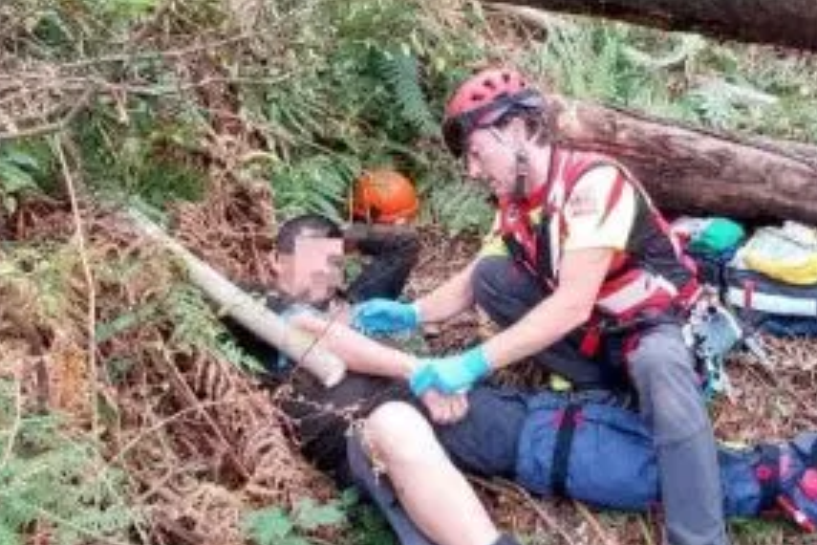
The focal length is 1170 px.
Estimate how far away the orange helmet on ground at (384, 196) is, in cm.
475.8
